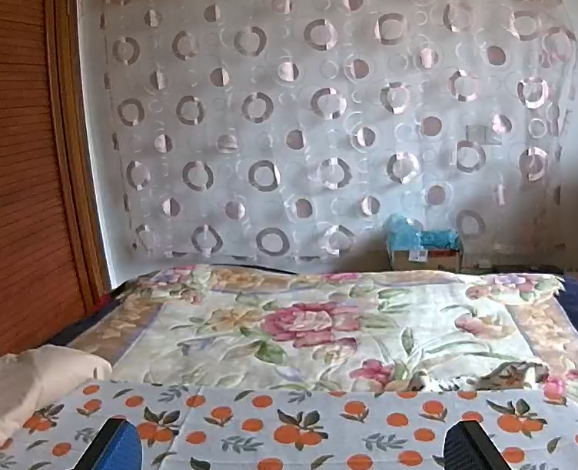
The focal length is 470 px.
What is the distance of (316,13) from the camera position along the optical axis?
1940mm

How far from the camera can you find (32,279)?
1.134 m

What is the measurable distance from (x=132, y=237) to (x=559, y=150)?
6.907 ft

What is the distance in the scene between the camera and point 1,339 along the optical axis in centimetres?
99.4

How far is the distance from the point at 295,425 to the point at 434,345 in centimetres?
71.4

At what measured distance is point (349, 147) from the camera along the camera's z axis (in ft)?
6.799

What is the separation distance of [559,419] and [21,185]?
125.3 centimetres

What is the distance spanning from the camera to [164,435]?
0.399 meters

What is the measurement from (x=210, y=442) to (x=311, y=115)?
182.3cm

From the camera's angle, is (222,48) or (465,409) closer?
(465,409)

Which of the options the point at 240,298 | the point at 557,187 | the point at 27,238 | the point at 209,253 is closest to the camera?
the point at 27,238

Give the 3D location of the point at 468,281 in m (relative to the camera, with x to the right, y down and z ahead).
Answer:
(0.547, 0.133, 1.374)

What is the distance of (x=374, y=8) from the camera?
1.894 metres

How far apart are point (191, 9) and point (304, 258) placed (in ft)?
4.262

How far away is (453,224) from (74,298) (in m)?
1.594

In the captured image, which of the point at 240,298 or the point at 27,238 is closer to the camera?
the point at 27,238

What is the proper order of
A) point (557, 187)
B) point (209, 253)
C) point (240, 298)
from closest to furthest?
point (240, 298) < point (557, 187) < point (209, 253)

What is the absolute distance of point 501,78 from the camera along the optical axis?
6.107ft

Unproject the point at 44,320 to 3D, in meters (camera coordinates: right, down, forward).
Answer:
(-0.673, 0.215, 1.169)

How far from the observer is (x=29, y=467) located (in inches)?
13.87

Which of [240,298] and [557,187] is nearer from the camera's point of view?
[240,298]

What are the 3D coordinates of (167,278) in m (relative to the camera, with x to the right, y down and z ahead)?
(-0.395, 0.135, 1.513)

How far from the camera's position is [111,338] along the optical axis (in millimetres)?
1098
